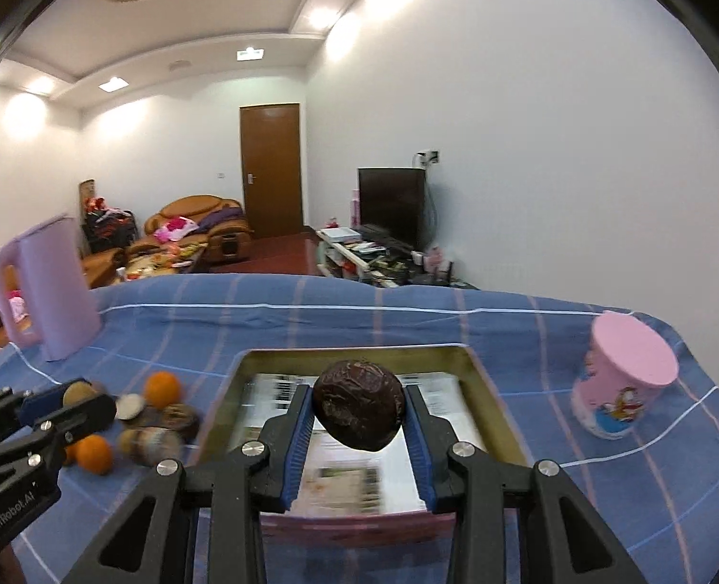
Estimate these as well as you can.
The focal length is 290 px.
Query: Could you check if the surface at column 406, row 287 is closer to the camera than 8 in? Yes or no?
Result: No.
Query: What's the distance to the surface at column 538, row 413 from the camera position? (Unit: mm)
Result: Depth: 217 mm.
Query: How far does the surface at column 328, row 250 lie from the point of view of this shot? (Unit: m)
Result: Approximately 2.314 m.
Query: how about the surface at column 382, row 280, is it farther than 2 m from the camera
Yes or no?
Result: No.
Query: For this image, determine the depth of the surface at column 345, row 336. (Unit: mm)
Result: That's 296 mm.
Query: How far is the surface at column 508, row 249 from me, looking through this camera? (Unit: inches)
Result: Maybe 44.8 in.
